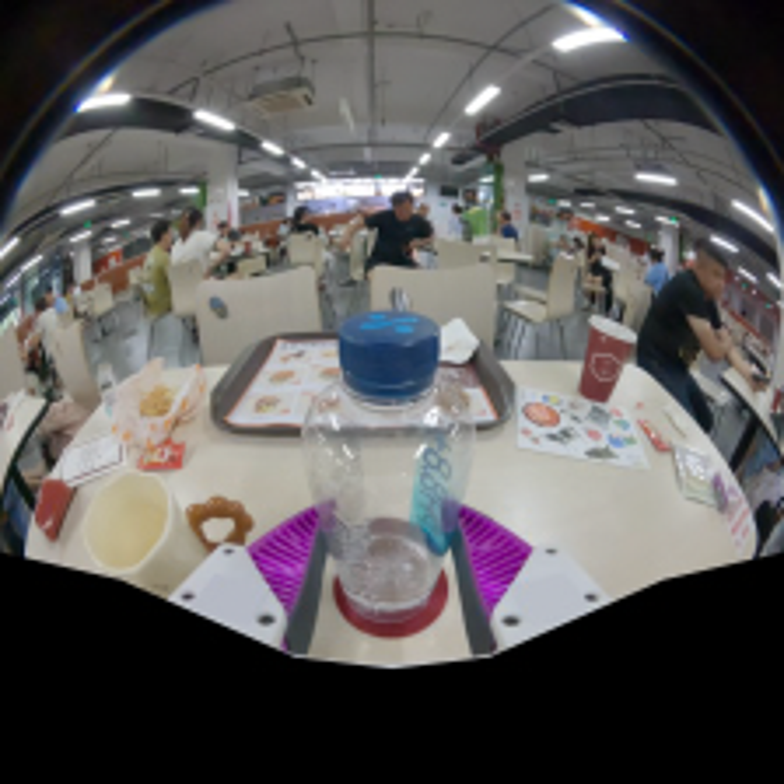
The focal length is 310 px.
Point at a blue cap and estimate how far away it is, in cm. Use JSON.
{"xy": [386, 348], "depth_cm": 7.7}
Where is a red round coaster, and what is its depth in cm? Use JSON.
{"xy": [390, 624], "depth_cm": 17.5}
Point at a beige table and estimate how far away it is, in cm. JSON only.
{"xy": [579, 509], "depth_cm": 25.9}
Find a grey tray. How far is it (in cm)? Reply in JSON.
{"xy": [264, 379], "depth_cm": 46.5}
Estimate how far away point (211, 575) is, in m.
0.07
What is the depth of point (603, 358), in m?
0.39
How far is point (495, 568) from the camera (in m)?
0.09
